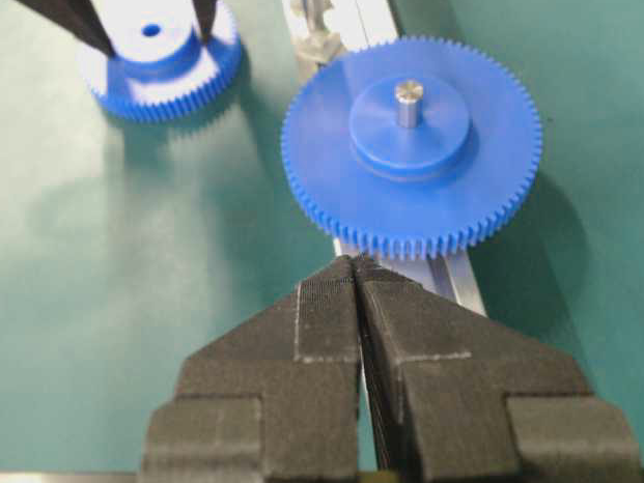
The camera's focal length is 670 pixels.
The grey pin at (409, 102) — depth? Answer in cm. Format: JSON
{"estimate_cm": 29.5}
Pixel (218, 155) — depth? Answer in cm. Format: JSON
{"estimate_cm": 38.9}
Pixel (339, 170) — depth? Answer in cm. Format: JSON
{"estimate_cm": 31.5}
